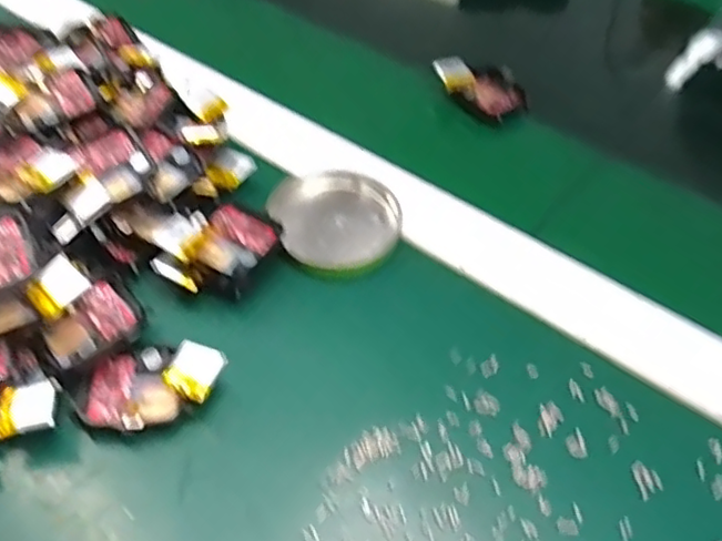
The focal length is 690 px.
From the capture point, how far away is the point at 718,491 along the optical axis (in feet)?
0.897

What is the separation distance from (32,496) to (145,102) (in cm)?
20.6

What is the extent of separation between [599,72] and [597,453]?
2.531 feet

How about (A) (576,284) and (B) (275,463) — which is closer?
(B) (275,463)

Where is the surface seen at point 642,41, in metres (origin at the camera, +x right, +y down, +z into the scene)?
(0.353, -0.287, 0.882)

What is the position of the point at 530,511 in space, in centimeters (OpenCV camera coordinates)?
(6.4, 9.1, 26.4)

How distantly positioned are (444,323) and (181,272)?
122 mm

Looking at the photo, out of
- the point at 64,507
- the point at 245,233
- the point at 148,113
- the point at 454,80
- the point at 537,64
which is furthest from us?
the point at 537,64

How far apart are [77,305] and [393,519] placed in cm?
15.8

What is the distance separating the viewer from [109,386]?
276mm

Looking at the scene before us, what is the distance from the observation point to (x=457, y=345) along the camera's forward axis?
31.1cm

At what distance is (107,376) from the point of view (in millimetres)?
279

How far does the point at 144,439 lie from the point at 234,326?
2.59 inches

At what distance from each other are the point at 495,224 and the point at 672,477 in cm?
14.7

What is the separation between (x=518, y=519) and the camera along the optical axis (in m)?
0.262

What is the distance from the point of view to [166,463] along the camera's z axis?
10.60 inches

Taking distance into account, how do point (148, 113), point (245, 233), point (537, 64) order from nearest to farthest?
point (245, 233), point (148, 113), point (537, 64)

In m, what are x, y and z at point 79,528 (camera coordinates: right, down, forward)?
(-0.105, 0.096, 0.249)

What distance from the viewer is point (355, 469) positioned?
0.270 m

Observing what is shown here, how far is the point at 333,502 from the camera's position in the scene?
260 millimetres

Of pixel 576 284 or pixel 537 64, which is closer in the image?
pixel 576 284

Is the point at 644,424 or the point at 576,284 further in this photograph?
the point at 576,284

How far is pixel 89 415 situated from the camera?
26.9 centimetres
